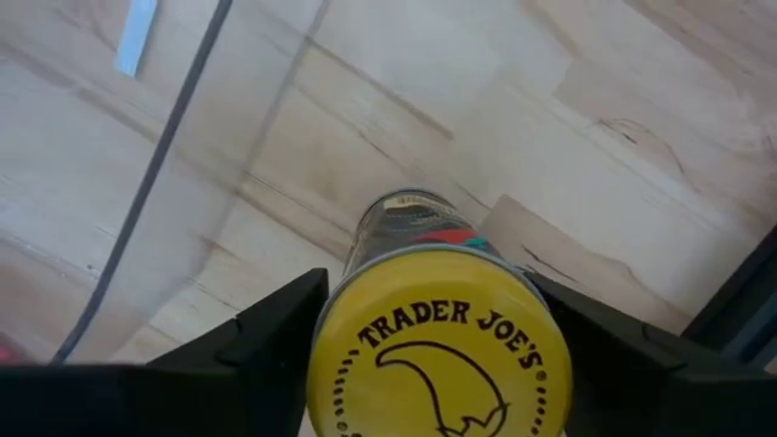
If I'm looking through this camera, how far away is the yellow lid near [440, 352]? About 6.8 cm.
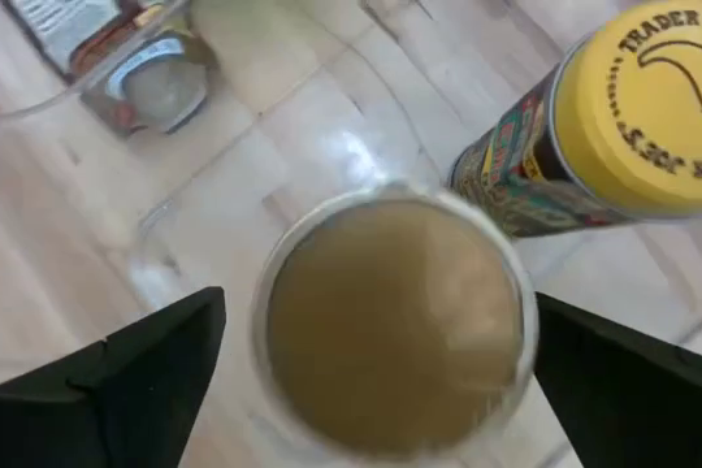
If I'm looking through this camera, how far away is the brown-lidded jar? About 8.6 cm.
